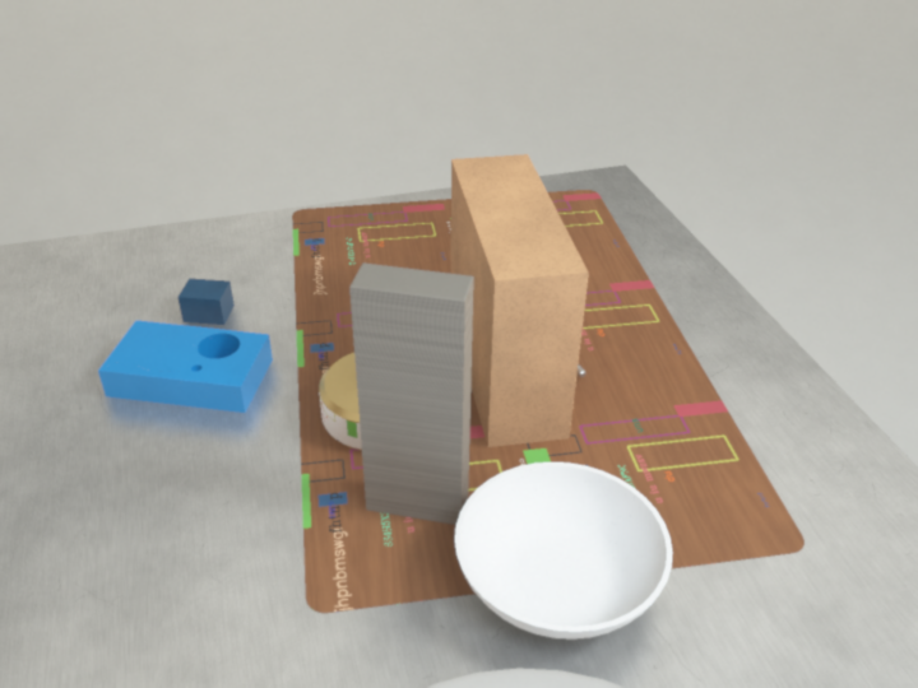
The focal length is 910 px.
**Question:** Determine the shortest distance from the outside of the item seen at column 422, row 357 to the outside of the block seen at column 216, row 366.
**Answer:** 12.8 centimeters

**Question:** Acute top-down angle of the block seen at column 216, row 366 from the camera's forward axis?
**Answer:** 81 deg

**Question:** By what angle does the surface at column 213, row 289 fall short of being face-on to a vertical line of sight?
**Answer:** 0 deg

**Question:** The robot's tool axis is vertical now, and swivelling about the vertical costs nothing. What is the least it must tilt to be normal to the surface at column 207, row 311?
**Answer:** 90 deg

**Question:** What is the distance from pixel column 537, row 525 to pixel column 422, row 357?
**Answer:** 15.2 centimeters

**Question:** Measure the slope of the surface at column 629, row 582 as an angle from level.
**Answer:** 37 deg

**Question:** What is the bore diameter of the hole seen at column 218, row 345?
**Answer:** 3.3 centimeters

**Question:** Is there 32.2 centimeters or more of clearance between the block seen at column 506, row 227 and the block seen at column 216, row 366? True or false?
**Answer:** False

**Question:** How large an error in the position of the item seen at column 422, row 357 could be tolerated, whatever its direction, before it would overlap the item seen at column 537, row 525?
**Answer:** 0.9 centimeters

